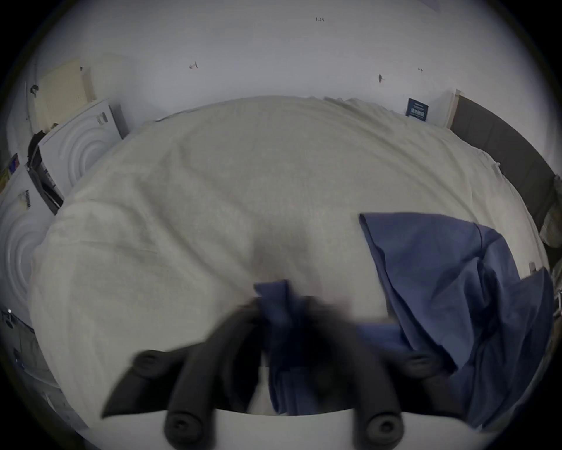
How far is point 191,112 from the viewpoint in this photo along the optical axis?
1.832 feet

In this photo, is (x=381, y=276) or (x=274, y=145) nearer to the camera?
(x=381, y=276)

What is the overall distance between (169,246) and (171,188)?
96 millimetres

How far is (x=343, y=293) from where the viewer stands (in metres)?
0.11

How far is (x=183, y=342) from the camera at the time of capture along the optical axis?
0.288 feet

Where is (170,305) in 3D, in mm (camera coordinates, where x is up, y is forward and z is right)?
(-64, 104, -89)

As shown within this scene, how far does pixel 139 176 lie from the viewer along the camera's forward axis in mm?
221

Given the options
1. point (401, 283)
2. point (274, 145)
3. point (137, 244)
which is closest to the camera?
point (401, 283)

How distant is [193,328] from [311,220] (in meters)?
0.13

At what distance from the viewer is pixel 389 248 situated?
0.13 meters

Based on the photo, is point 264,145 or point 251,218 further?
point 264,145

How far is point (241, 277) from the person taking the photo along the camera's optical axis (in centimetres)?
11.8

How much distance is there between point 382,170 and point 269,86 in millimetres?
789

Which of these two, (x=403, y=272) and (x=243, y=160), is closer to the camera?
(x=403, y=272)

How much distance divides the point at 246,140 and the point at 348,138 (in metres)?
0.19

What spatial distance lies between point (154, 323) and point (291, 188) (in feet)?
0.61

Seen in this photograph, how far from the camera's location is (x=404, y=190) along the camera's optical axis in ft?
0.60

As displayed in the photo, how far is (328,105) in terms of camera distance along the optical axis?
1.562 ft

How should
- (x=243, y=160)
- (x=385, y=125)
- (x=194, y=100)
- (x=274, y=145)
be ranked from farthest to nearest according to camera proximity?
(x=194, y=100) > (x=385, y=125) > (x=274, y=145) > (x=243, y=160)

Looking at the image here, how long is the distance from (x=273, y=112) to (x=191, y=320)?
502 mm

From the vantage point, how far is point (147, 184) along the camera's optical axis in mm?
202

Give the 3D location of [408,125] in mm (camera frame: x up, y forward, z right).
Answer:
(362, 414, 460)
